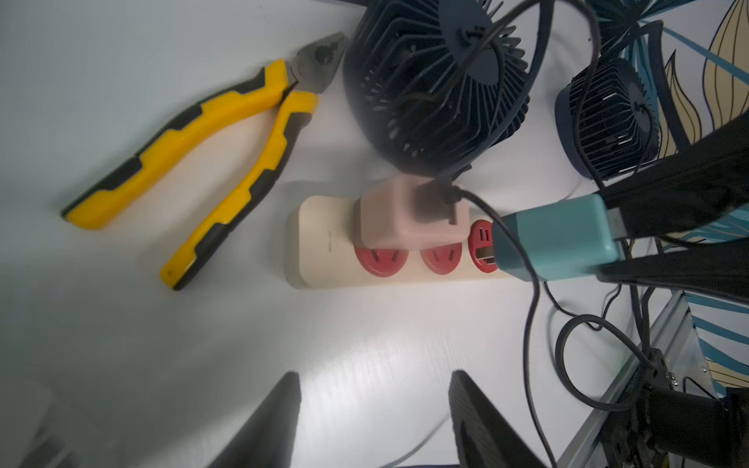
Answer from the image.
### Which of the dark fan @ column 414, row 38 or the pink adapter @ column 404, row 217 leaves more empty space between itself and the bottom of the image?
the dark fan

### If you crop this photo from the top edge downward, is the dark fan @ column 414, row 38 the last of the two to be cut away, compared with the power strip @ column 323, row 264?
no

